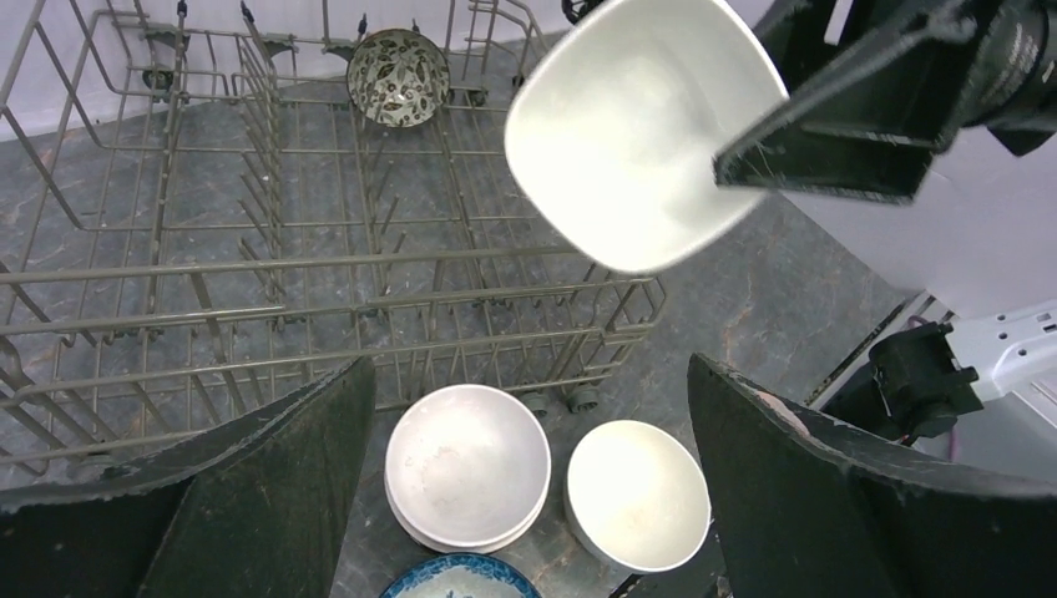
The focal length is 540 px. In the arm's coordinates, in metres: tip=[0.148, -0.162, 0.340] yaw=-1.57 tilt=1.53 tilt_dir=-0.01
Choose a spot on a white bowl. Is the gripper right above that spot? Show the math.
White bowl: at (636, 491)
Where the gripper would land: (449, 558)
Offset right in the picture: about 0.161 m
Offset up in the picture: about 0.074 m
Picture right, in the arm's axes = (cos(yaw), sin(yaw)) = (cos(-1.57), sin(-1.57)) = (0.001, -1.000)
Picture up, in the arm's axes = (-sin(yaw), cos(yaw)) = (1.000, 0.001)
Move = offset right * picture right + offset up * picture up = 0.161 * (0.001, -1.000) + 0.074 * (1.000, 0.001) = (0.074, -0.161) m
Goal = tip + move = (0.148, -0.162) + (0.074, -0.161) = (0.222, -0.323) m
Length of the move = sqrt(0.074^2 + (-0.161)^2) = 0.177 m
Lined up (within 0.02 m)? 0.177 >= 0.02, so no
